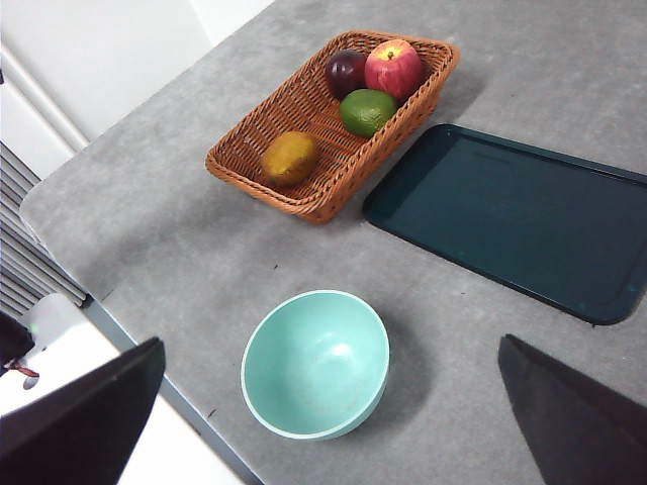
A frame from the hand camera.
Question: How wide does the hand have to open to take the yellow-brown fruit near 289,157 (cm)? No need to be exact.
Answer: 7 cm

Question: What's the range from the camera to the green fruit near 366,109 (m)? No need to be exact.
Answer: 0.52 m

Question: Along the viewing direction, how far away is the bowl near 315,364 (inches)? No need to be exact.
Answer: 16 in

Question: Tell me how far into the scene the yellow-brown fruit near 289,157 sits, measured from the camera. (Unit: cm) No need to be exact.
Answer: 51 cm

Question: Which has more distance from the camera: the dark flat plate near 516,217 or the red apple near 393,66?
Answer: The red apple

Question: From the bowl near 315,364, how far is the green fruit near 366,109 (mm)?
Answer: 293 mm

